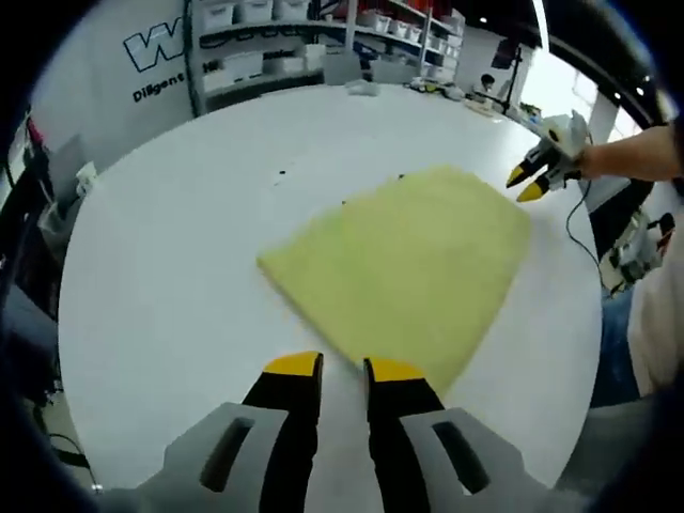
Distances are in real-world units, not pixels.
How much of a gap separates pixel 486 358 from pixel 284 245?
0.773ft

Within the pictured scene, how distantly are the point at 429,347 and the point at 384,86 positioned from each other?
1280 millimetres

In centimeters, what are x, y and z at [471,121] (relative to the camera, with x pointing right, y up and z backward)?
(52.7, 56.8, -72.5)

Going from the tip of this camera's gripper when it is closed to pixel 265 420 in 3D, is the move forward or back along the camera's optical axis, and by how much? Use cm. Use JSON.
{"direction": "back", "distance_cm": 7.0}

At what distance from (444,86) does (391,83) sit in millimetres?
332

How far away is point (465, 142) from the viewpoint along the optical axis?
50.5 centimetres

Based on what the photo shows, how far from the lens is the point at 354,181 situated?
318 millimetres

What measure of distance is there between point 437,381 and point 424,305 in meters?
0.07

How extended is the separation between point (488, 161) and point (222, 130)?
671 millimetres

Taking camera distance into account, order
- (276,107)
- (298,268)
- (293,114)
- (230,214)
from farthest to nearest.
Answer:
(276,107) > (293,114) > (230,214) > (298,268)

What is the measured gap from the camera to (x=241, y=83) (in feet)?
4.29

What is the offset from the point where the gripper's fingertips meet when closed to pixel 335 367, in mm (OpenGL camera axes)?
(-7, -37, -39)

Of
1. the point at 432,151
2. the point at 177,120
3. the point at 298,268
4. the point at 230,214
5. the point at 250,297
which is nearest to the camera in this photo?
the point at 250,297

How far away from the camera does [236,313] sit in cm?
18.2

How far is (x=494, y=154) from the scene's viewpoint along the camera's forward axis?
1.632 ft

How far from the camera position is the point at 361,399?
5.86 inches

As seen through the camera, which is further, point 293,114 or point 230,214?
point 293,114

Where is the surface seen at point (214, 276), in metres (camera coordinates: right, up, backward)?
(-0.135, -0.020, -0.203)

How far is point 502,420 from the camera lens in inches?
5.11

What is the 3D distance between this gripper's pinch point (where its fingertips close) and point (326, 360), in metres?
0.06

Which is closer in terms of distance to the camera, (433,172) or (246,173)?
(246,173)

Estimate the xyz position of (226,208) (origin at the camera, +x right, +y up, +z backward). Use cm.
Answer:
(-15.9, 6.2, -26.5)

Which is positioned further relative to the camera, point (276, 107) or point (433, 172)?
point (276, 107)

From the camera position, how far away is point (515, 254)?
0.839 feet

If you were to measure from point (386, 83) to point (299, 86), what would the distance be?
59.61 inches

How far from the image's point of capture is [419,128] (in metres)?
0.51

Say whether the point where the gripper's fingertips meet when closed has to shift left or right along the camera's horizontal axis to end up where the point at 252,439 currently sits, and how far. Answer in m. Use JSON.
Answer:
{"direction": "left", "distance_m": 0.024}
